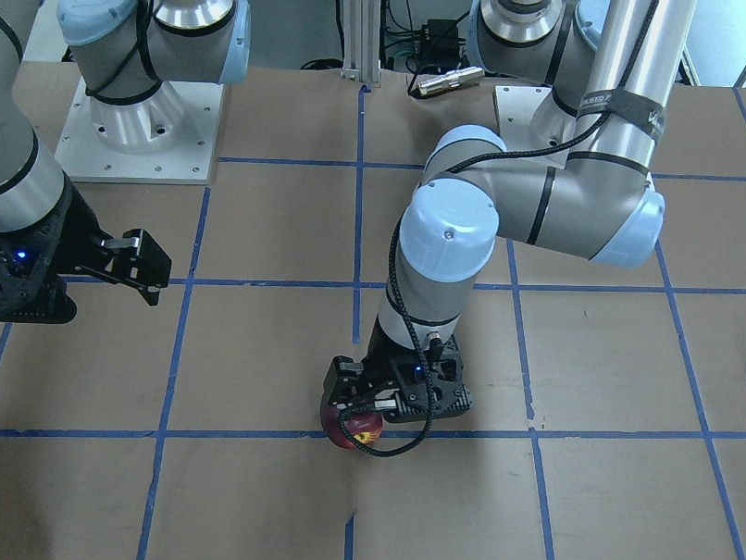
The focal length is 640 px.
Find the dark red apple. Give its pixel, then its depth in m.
(363, 428), 0.795 m
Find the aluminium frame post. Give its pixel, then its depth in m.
(361, 18), 1.088 m
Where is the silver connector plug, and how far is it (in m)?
(453, 78), 1.183 m
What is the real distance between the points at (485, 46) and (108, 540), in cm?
85.3
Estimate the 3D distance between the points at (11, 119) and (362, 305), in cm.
58.0
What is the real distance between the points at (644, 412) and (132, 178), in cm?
86.7
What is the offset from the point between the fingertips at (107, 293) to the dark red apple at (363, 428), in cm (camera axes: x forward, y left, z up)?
16.1, -24.0, -15.4
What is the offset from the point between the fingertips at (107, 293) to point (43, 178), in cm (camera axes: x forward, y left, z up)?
-18.7, -4.2, 6.7
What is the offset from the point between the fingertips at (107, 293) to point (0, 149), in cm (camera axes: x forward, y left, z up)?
-22.9, -3.9, 7.5
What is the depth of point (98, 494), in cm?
79.7
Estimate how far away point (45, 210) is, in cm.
46.1
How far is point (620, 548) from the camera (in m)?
0.80
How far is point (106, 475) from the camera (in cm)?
80.8
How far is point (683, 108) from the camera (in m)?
1.21
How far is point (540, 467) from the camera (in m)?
0.84
